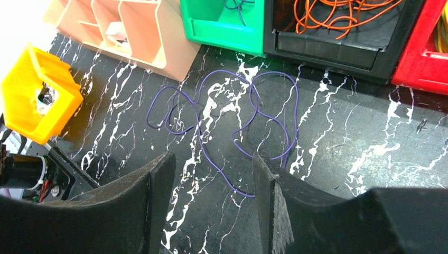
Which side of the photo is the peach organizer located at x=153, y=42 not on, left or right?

right

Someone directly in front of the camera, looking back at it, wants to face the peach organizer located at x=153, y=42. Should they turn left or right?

right

